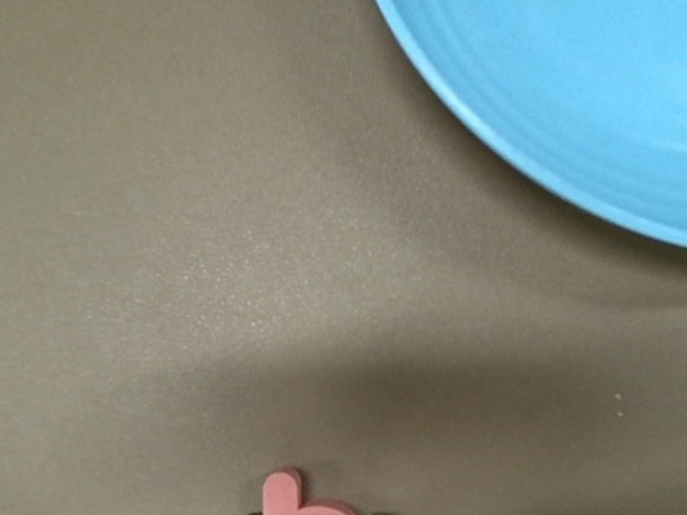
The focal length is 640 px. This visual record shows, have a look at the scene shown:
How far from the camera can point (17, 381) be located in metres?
0.160

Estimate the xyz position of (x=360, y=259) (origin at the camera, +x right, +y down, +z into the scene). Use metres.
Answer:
(0.004, 0.001, 0.162)

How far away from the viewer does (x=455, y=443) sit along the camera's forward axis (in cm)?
15.5

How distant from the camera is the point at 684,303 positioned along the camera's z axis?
158mm

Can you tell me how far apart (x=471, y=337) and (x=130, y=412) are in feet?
0.291

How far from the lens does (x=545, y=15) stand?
16.4 centimetres

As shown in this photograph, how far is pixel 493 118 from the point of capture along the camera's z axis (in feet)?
0.483

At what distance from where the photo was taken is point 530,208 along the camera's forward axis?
0.532 ft

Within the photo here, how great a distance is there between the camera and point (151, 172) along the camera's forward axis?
0.545 feet

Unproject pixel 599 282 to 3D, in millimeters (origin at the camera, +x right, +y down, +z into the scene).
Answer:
(65, 6, 159)

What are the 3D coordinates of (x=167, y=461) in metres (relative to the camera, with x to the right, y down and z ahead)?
(-0.045, 0.052, 0.157)

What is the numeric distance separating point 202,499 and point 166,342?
0.041 metres

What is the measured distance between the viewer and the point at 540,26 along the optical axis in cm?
16.3

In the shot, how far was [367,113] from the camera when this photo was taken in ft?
0.546

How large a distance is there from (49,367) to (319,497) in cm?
7.7

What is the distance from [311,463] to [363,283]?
4.7 centimetres

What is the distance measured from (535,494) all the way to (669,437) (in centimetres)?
3.7

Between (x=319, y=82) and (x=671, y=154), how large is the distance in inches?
3.52
